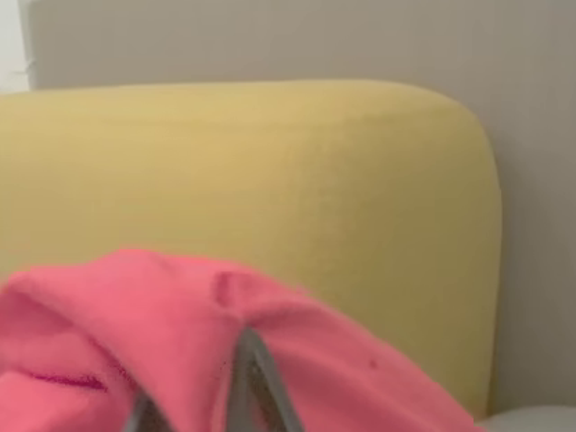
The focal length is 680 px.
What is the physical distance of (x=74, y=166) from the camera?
3.059ft

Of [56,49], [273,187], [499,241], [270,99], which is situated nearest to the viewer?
[273,187]

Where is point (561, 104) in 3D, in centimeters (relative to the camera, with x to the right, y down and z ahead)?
(28.1, -11.3, 75.1)

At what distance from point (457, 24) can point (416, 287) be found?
0.33 metres

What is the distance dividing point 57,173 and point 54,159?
0.02 meters

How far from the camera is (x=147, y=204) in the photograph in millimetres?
788

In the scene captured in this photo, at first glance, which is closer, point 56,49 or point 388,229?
point 388,229

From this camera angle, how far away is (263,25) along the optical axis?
3.502 ft

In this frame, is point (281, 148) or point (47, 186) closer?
point (281, 148)

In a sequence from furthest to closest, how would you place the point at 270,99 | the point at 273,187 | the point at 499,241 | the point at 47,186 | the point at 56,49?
the point at 56,49 → the point at 47,186 → the point at 499,241 → the point at 270,99 → the point at 273,187

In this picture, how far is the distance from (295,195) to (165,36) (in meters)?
0.75

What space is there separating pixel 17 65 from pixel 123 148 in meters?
1.13

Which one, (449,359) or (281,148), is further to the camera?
(449,359)

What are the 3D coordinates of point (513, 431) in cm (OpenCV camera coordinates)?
(21.2, 20.4, 64.6)

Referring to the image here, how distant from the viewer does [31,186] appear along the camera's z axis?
3.469 feet

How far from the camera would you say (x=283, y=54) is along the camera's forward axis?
105.1 centimetres

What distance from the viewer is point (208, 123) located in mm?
731

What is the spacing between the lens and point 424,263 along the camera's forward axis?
67.8 cm

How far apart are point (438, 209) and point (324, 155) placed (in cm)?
13.6

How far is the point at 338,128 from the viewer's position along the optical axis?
2.092ft

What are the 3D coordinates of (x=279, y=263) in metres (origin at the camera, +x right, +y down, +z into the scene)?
(-0.009, 0.044, 0.623)

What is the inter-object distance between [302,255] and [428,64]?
362 mm

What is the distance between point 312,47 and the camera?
1000mm
